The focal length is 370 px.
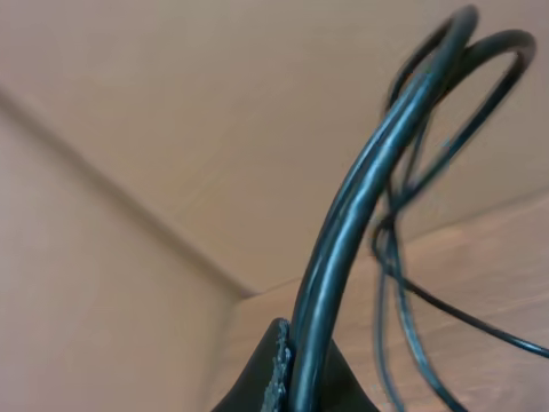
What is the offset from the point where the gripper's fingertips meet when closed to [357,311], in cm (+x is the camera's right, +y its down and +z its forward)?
(13.0, 14.0, 50.8)

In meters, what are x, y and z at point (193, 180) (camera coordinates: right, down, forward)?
(-0.136, -0.044, 0.650)

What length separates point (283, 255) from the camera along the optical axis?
2.407ft

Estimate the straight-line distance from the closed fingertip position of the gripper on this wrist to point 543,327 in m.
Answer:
0.43

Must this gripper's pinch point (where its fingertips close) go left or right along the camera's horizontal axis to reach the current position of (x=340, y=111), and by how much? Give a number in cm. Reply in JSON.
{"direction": "right", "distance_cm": 8.2}

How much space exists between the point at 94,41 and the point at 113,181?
262mm

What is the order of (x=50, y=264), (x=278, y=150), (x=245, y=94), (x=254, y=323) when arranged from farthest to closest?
1. (x=254, y=323)
2. (x=50, y=264)
3. (x=278, y=150)
4. (x=245, y=94)

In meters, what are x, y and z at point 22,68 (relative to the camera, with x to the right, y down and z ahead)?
(-0.370, -0.203, 0.575)

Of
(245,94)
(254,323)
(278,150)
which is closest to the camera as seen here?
(245,94)

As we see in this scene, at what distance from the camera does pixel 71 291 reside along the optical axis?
0.64 metres

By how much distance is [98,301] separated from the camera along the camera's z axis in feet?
2.18

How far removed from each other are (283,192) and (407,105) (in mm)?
549

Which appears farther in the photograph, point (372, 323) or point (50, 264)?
point (50, 264)

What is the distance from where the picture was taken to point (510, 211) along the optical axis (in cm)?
51.6

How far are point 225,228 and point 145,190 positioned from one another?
0.16 metres

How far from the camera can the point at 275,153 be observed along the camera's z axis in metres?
0.57

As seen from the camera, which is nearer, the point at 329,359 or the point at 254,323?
the point at 329,359

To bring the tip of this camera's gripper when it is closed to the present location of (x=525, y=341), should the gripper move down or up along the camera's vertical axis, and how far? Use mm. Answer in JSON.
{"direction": "down", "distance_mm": 120}

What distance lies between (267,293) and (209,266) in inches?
5.42

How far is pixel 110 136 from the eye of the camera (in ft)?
2.06

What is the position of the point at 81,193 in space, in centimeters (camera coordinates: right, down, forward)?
(-35.6, -2.2, 71.7)

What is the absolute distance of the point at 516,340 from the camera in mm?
401

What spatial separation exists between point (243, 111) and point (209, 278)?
0.45m

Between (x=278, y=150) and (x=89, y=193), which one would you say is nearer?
(x=278, y=150)

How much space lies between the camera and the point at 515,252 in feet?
1.55

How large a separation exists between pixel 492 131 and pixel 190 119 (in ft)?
1.38

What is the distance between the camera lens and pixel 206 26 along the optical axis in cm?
46.0
